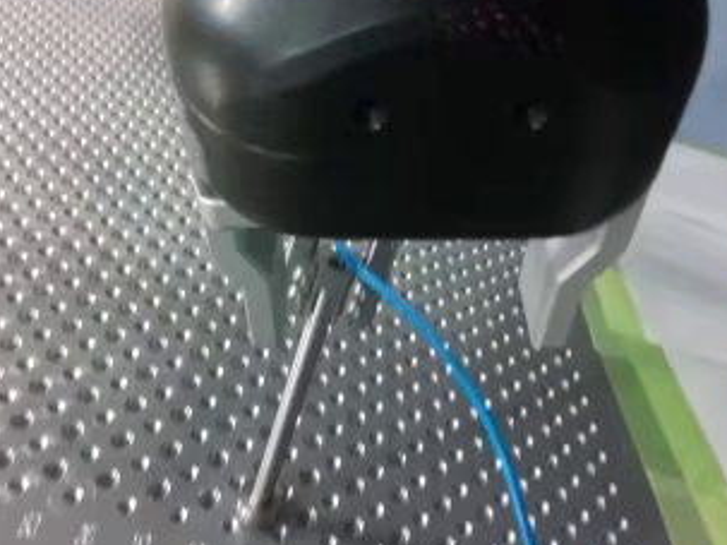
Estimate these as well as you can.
**Question:** Depth to the point at (15, 534), please.
A: 16.2 cm B: 25.5 cm C: 40.1 cm D: 63.2 cm
**Answer:** B

**Question:** Which one's further back, the point at (363, 522) or the thin upright post at pixel (289, 404)?
A: the point at (363, 522) B: the thin upright post at pixel (289, 404)
**Answer:** A

**Question:** Is it the point at (517, 392) or the point at (277, 490) that's farther from the camera?
A: the point at (277, 490) B: the point at (517, 392)
**Answer:** B

**Question:** Quick one: depth of the point at (394, 421)?
A: 35.3 cm B: 23.5 cm
**Answer:** A

**Question:** how far away is the point at (22, 361) from the camera in this shot
A: 31.9 cm B: 15.9 cm C: 4.0 cm D: 8.0 cm
**Answer:** A

